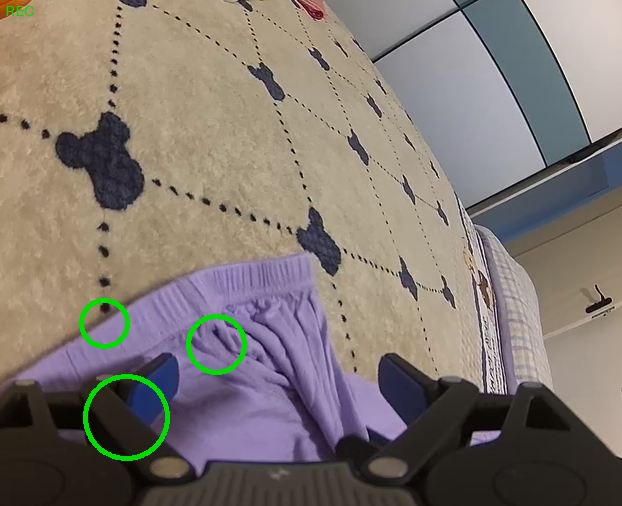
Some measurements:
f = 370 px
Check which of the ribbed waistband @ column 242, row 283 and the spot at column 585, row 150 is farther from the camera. The spot at column 585, row 150.
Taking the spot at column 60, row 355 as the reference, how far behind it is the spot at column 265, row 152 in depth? 0.22 m.
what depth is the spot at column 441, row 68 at 1.50 m.
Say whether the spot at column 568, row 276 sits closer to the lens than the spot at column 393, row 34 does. No.
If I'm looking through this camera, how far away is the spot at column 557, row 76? 1.34 m.
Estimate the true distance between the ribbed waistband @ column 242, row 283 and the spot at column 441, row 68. 1.68 m.
